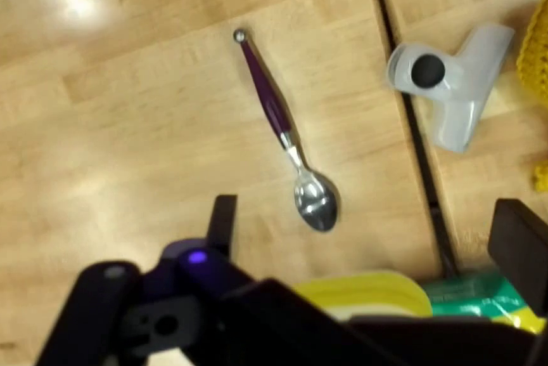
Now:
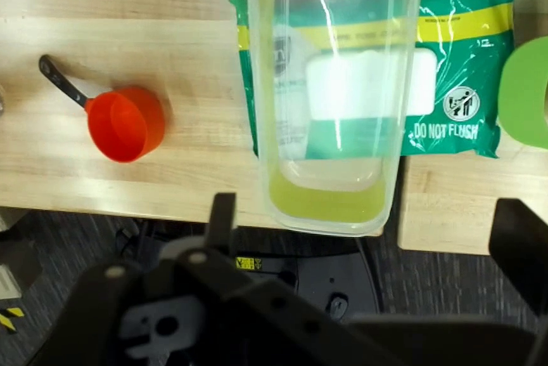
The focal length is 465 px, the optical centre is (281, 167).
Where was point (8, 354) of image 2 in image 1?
out of view
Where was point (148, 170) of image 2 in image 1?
out of view
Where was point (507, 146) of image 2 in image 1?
out of view
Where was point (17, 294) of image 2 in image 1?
out of view
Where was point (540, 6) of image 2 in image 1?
out of view
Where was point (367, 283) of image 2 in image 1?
out of view
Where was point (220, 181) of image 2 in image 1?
out of view
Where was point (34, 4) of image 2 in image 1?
hidden
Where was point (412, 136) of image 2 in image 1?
out of view
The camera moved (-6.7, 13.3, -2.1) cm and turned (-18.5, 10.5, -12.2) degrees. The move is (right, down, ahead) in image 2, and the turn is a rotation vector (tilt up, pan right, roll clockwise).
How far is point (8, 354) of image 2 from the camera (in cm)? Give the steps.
In image 1: out of view, so can't triangulate
Depth by eye: about 225.8 cm
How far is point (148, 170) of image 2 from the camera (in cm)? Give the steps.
In image 1: out of view, so can't triangulate
Depth by eye: about 53.1 cm
